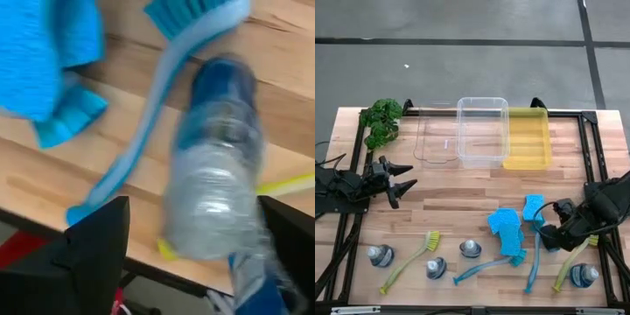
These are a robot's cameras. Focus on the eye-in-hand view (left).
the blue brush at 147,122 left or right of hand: Left.
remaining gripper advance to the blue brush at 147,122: 13.5 cm.
